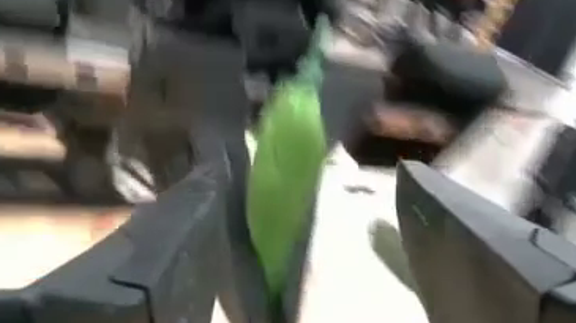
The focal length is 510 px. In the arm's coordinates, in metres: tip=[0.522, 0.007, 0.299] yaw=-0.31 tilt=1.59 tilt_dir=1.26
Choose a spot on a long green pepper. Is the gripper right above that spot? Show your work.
Long green pepper: at (286, 205)
Where the gripper would land: (271, 318)
Gap right in the image ≈ -0.004 m
Gap up in the image ≈ 0.005 m
Image right, in the arm's axes = (cos(yaw), sin(yaw)) = (cos(-0.31), sin(-0.31)) = (0.952, -0.305)
Image up, in the arm's axes = (-sin(yaw), cos(yaw)) = (0.305, 0.952)
Move = gap right × image right + gap up × image up = -0.004 × (0.952, -0.305) + 0.005 × (0.305, 0.952) = (-0.002, 0.006) m
New position = tip + move = (0.522, 0.007) + (-0.002, 0.006) = (0.520, 0.013) m
Length of the move = √((-0.002)² + 0.006²) = 0.006 m
Lined up (within 0.02 m)? 0.006 < 0.02, so yes
